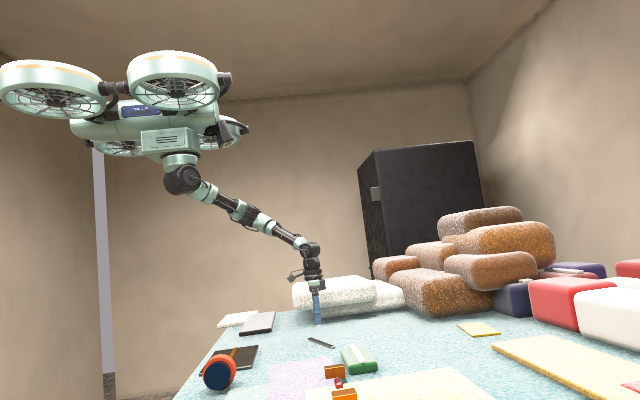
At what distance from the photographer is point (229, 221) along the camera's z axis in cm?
336.9

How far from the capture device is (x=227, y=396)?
33.99 inches

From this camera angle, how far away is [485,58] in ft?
10.770

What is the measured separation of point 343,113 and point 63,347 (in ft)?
9.851

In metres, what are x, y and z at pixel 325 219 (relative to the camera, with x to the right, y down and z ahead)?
(0.052, 0.185, 3.446)

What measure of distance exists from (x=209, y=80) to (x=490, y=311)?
1345 mm

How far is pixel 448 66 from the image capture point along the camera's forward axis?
11.005 feet

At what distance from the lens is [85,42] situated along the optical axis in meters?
2.360

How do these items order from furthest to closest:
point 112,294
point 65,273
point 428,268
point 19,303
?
point 112,294 → point 65,273 → point 19,303 → point 428,268

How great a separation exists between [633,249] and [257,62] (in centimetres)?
281.0

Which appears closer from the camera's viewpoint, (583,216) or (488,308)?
(488,308)

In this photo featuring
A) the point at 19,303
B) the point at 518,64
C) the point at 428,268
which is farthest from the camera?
the point at 518,64

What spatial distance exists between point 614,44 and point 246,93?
2731mm

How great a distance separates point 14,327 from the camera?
220.3 cm

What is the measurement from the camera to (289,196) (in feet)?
11.303

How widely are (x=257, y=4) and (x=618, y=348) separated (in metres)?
2.310

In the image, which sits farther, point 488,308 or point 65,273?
point 65,273

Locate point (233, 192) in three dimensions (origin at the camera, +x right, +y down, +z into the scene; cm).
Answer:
(-81.1, -7.0, 340.6)

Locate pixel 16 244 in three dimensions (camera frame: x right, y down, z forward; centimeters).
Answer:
(-191.5, 28.1, 229.2)

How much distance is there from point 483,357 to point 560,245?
220.0 centimetres

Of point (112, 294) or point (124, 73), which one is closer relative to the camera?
point (124, 73)

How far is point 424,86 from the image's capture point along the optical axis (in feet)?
12.152

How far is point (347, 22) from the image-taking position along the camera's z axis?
248.7cm
